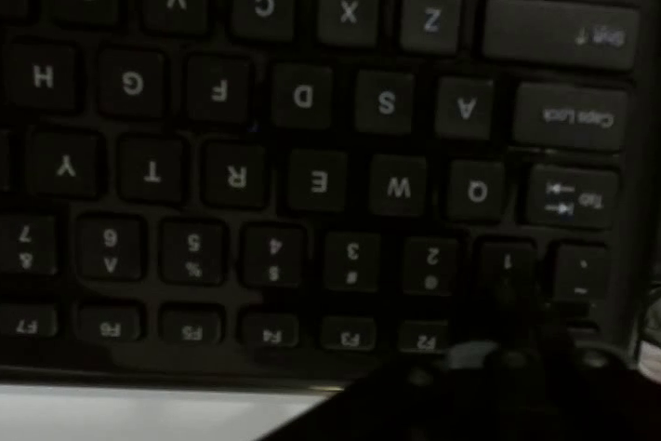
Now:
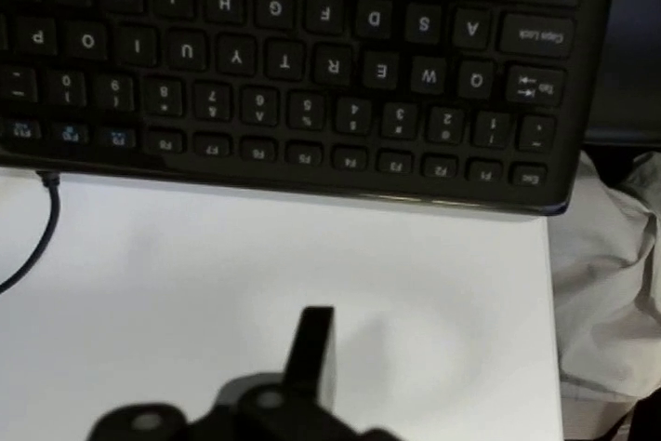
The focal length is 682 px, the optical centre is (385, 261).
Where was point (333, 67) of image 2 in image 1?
[236, 178]
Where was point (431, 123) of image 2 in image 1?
[406, 264]
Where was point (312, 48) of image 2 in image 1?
[200, 149]
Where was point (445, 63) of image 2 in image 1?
[425, 166]
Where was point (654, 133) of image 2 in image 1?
out of view
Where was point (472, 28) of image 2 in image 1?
[466, 107]
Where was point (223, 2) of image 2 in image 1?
[40, 75]
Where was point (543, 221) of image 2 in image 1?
hidden
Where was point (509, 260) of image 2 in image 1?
out of view
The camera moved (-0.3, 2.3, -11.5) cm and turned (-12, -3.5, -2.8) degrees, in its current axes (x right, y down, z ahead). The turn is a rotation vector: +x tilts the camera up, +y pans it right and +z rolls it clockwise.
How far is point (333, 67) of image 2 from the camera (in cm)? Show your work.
Same point in image 1: (236, 178)
Lens distortion: small
Corrected for the turn = (236, 178) rotated by (12, 3.5, 2.8) degrees = (281, 22)
Disparity in x = 281 − 333 = -52 px
Pixels from centre = 281 − 385 = -104 px
Depth = (focal length × move right − pixels from centre × move ahead) / disparity = (682 × (-0.3) − (-104) × (-11.5)) / (-52) = (-204.6 − 1196) / (-52) = -1400.6 / (-52) = 26.9 cm
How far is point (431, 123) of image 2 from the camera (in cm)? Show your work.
Same point in image 1: (406, 264)
Lens distortion: small
Corrected for the turn = (406, 264) rotated by (12, 3.5, 2.8) degrees = (452, 121)
Disparity in x = 452 − 431 = 21 px
Pixels from centre = 452 − 385 = 67 px
Depth = (focal length × move right − pixels from centre × move ahead) / disparity = (682 × (-0.3) − 67 × (-11.5)) / 21 = (-204.6 − (-770.5)) / 21 = 565.9 / 21 = 26.9 cm
